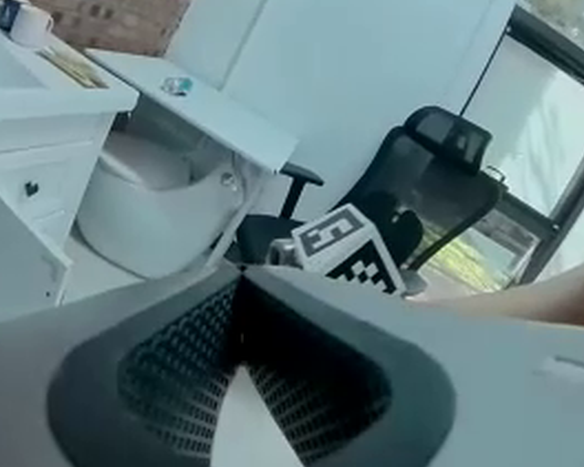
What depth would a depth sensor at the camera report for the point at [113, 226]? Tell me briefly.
Roughly 3.9 feet.
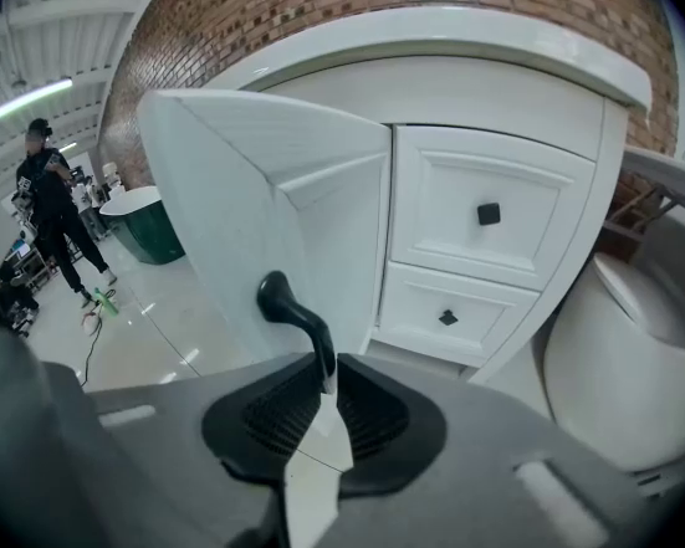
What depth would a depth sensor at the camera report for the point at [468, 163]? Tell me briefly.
Roughly 0.7 feet.
